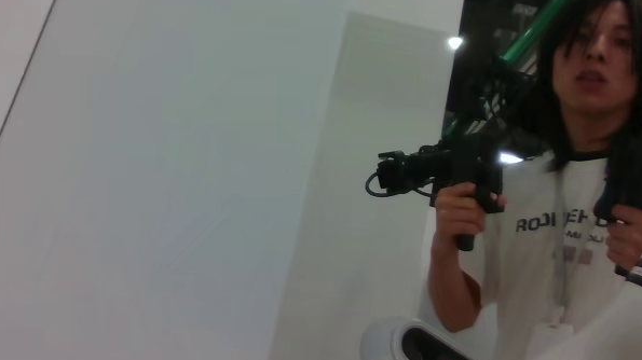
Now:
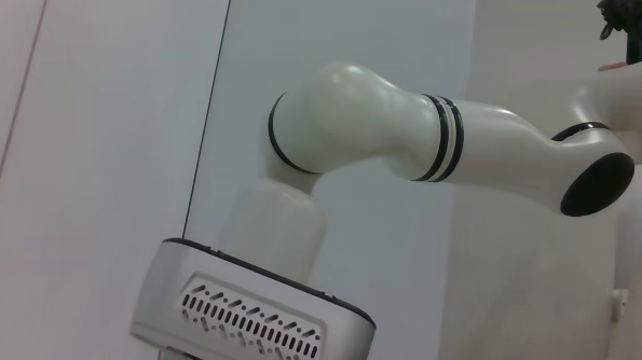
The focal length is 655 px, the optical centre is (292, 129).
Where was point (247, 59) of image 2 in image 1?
[70, 65]
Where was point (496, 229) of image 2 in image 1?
[305, 292]
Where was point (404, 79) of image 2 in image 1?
[255, 122]
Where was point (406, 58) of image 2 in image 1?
[260, 99]
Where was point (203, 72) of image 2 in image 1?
[9, 70]
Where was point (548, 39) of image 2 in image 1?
[375, 106]
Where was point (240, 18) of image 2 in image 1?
[69, 14]
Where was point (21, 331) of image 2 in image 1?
out of view
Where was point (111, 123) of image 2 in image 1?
out of view
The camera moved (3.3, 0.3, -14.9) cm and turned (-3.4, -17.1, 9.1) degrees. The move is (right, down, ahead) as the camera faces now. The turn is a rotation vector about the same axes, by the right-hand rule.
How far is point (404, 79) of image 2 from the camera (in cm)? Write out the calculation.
Same point in image 1: (255, 122)
Lens distortion: small
Corrected for the turn = (255, 122) rotated by (3.4, 17.1, -9.1) degrees = (449, 72)
Disparity in x = 449 - 404 = 45 px
Pixels from centre = 449 - 292 = 157 px
Depth = (focal length * move right - pixels from centre * move ahead) / disparity = (655 * 3.3 - 157 * (-14.9)) / 45 = (2161.5 - (-2339.3)) / 45 = 4500.8 / 45 = 100.0 cm
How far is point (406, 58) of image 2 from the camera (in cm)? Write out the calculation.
Same point in image 1: (260, 99)
Lens distortion: small
Corrected for the turn = (260, 99) rotated by (3.4, 17.1, -9.1) degrees = (451, 48)
Disparity in x = 451 - 406 = 45 px
Pixels from centre = 451 - 292 = 159 px
Depth = (focal length * move right - pixels from centre * move ahead) / disparity = (655 * 3.3 - 159 * (-14.9)) / 45 = (2161.5 - (-2369.1)) / 45 = 4530.6 / 45 = 100.7 cm
